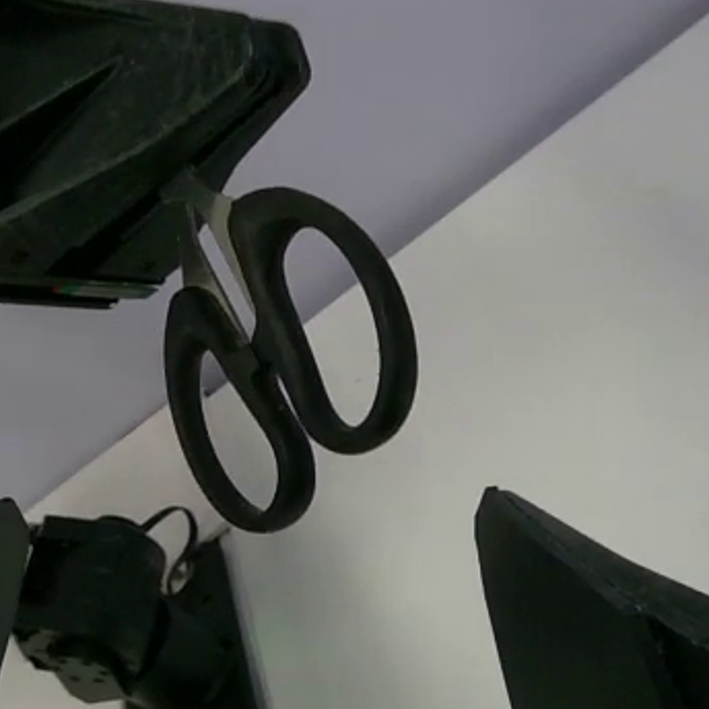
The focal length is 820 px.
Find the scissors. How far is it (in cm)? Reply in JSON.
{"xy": [271, 365], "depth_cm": 16.3}
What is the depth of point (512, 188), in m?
0.63
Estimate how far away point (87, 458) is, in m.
0.79
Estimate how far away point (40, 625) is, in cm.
41.2
